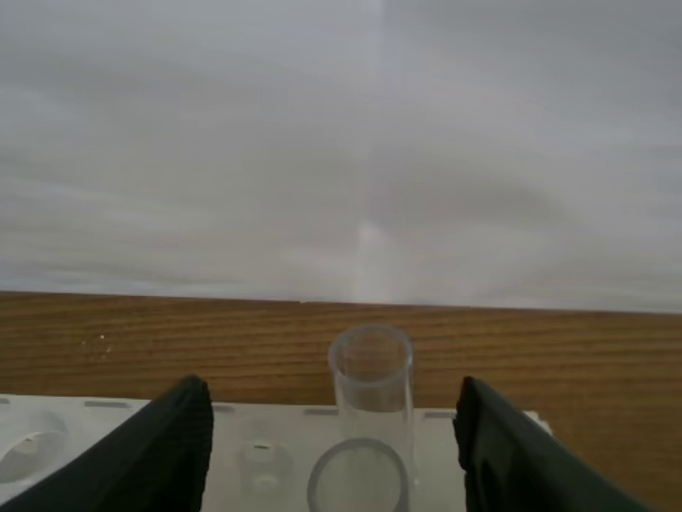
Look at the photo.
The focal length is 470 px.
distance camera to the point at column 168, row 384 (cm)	24.3
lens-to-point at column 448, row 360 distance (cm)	26.4
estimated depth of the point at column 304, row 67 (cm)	21.7
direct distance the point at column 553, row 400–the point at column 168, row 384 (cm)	20.3
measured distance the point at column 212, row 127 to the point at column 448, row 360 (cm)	17.9
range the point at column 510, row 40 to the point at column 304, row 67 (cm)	9.4
